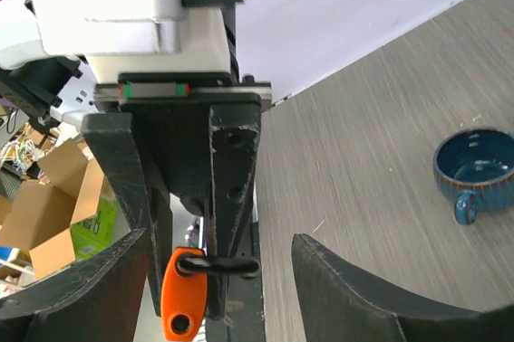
Please estimate the fingertips' distance from the padlock @ (x=183, y=295). Answer in a sentence.
The padlock @ (x=183, y=295) is 3.2 centimetres away.
